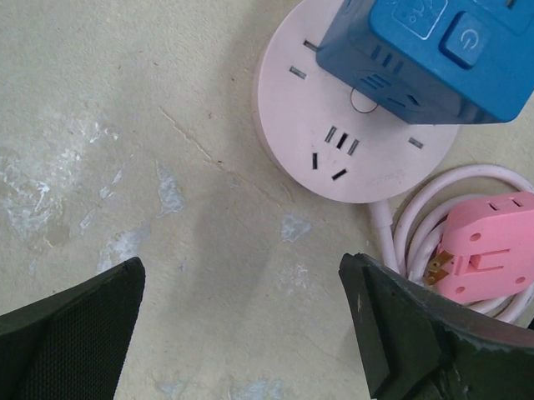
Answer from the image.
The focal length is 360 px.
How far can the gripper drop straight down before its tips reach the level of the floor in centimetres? 5.3
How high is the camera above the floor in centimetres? 19.3
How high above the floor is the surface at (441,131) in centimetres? 2.9
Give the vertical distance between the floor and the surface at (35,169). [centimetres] 0.0
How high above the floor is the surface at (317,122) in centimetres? 2.9
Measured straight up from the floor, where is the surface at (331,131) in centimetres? 2.9
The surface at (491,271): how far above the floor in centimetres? 2.4
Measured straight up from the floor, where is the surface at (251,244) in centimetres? 0.0
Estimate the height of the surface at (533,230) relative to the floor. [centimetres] 3.5
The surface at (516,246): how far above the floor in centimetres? 3.1
